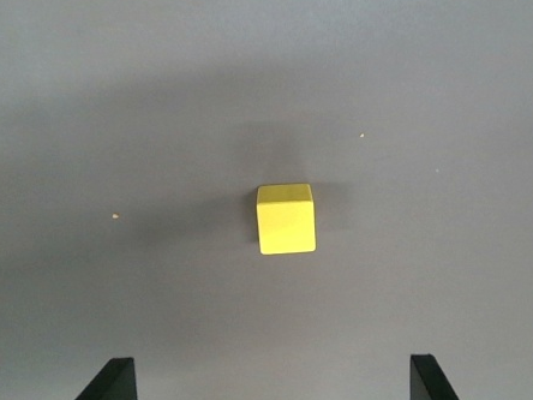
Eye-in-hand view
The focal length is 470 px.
How about the yellow block, does it exceed 9.6 centimetres across? Answer in JSON.
Answer:
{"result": false}
Depth of the yellow block from the viewer? Answer in cm. Answer in JSON.
Answer:
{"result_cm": 41.0}
